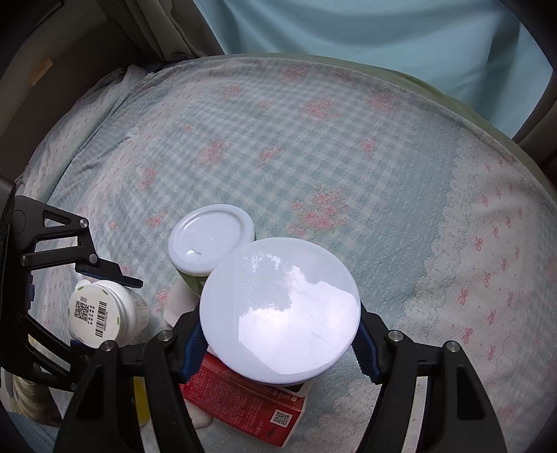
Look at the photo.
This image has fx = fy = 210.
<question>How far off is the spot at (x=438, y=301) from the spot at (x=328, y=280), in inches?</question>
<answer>5.6 inches</answer>
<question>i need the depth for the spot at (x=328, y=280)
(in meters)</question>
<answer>0.088 meters</answer>
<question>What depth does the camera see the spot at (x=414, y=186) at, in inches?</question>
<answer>7.4 inches</answer>
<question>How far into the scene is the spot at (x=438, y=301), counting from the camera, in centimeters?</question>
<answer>14.7 centimeters</answer>
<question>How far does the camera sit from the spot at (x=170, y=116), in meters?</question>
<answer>0.334 meters</answer>
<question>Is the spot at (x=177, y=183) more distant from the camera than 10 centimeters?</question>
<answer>yep</answer>
